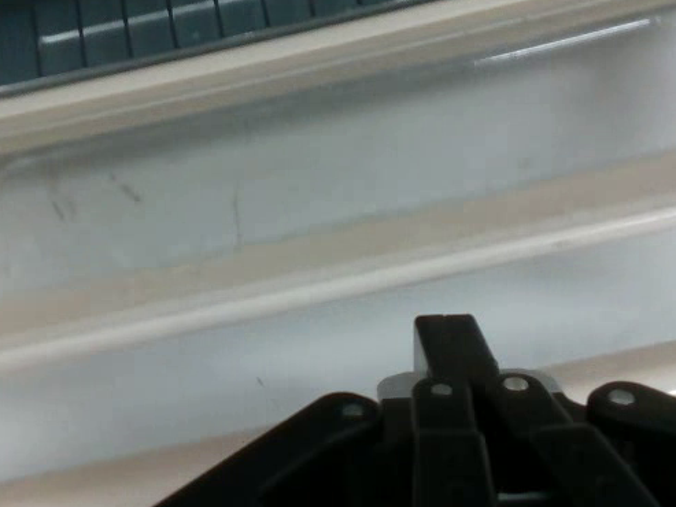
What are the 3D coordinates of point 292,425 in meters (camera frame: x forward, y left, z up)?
(0.138, 0.008, -0.029)

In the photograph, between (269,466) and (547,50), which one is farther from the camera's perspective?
(547,50)

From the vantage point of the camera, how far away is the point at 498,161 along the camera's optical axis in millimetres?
451

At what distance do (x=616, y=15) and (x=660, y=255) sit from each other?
143 millimetres

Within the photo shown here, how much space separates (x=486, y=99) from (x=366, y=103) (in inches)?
2.60

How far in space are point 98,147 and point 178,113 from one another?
55 millimetres

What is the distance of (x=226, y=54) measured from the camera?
0.440 m

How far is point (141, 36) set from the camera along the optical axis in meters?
0.459

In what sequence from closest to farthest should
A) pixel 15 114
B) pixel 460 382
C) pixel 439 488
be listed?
pixel 439 488 < pixel 460 382 < pixel 15 114

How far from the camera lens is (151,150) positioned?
1.560 ft

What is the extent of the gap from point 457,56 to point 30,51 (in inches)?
9.33

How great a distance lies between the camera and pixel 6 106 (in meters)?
0.434

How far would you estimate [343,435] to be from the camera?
135mm

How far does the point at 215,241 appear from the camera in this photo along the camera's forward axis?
449 millimetres

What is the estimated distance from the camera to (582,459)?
117mm

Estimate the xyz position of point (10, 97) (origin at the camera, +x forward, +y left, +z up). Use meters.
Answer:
(0.439, 0.174, 0.083)

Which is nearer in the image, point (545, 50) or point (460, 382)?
point (460, 382)

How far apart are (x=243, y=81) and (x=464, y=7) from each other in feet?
0.401

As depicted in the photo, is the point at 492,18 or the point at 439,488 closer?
the point at 439,488

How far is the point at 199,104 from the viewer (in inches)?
18.02

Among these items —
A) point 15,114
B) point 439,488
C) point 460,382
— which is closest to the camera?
point 439,488

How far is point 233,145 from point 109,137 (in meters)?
0.075

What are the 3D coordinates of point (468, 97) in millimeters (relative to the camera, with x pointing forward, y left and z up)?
(468, -73, 87)
